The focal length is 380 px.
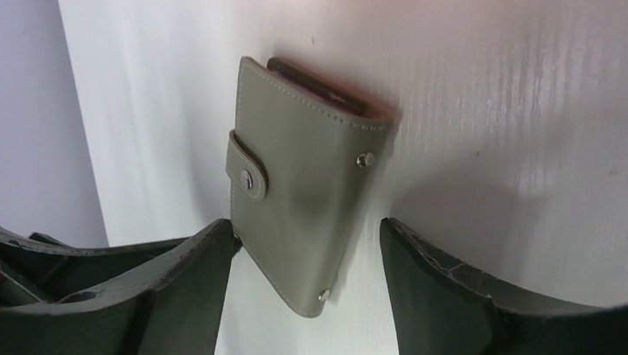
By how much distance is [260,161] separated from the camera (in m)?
0.18

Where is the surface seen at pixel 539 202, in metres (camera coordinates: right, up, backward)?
(0.065, -0.007, -0.109)

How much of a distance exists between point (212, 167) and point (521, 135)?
0.623ft

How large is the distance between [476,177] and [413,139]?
0.083 feet

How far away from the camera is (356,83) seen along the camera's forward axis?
14.8cm

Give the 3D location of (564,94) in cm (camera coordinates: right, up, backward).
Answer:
(6.6, 2.2, -9.9)

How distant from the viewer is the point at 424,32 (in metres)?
0.12

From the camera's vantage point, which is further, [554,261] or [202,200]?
[202,200]

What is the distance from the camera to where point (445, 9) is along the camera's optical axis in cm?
11.7

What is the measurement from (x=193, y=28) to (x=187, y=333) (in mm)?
192

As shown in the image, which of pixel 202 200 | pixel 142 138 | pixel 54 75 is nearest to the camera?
pixel 202 200

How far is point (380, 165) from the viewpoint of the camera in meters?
0.15

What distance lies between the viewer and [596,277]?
103mm

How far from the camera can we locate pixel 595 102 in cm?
9.5

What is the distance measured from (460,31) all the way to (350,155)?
0.174ft

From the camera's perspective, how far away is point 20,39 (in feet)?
1.48

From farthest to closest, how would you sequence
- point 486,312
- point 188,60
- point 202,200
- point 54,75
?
point 54,75 > point 202,200 > point 188,60 > point 486,312

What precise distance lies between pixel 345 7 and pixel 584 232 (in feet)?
0.36

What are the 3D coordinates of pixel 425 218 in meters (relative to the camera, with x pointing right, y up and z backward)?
(0.041, -0.015, -0.138)

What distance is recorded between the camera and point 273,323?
0.24 metres

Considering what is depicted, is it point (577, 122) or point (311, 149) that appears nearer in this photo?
point (577, 122)

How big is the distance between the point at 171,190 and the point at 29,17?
33.8 centimetres

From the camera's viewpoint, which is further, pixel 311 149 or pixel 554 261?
pixel 311 149
